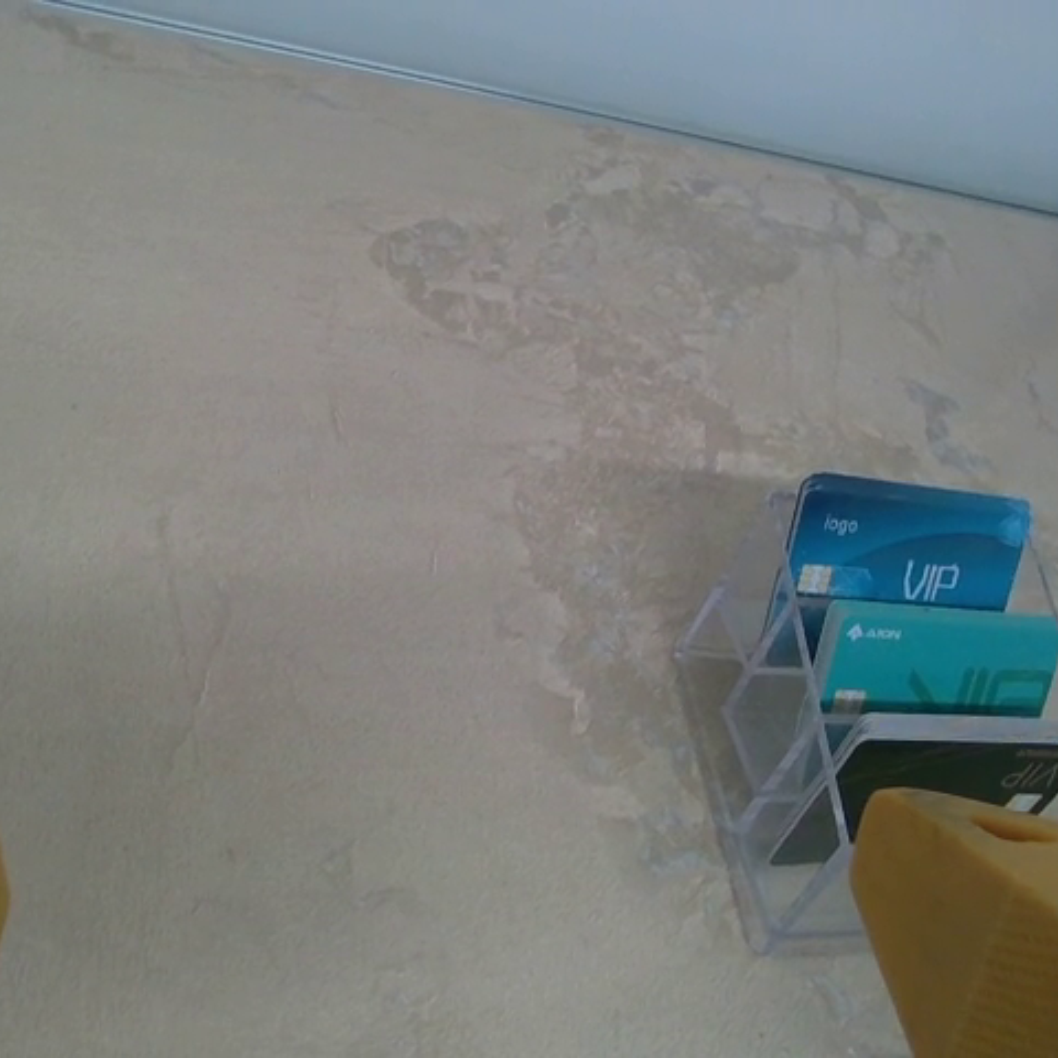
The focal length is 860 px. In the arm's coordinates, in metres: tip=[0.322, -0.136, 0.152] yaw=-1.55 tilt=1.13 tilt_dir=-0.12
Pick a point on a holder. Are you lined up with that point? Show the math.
Holder: at (761, 728)
Where the gripper would land if lowered straight down: (246, 1016)
Offset right in the image ≈ 0.138 m
Offset up in the image ≈ 0.076 m
Image right, in the arm's axes = (cos(yaw), sin(yaw)) = (cos(-1.55), sin(-1.55)) = (0.021, -1.000)
Image up, in the arm's axes = (-sin(yaw), cos(yaw)) = (1.000, 0.021)
Move = offset right × image right + offset up × image up = 0.138 × (0.021, -1.000) + 0.076 × (1.000, 0.021) = (0.079, -0.136) m
Goal = tip + move = (0.322, -0.136) + (0.079, -0.136) = (0.401, -0.272) m
Distance to move = √(0.079² + (-0.136)²) = 0.157 m
Lined up (within 0.02 m)? 0.157 ≥ 0.02, so no
